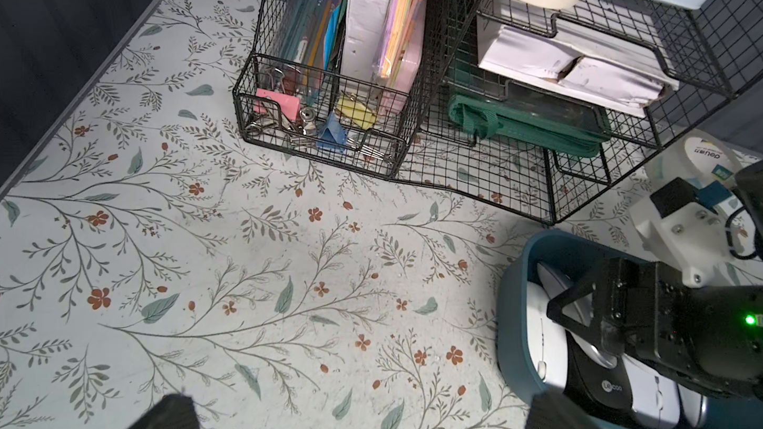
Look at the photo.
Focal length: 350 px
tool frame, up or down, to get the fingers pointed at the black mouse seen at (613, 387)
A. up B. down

B. down

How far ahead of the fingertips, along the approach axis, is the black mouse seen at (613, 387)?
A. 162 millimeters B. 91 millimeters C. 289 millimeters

A. 162 millimeters

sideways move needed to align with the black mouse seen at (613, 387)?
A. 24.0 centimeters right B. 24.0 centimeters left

A. 24.0 centimeters right

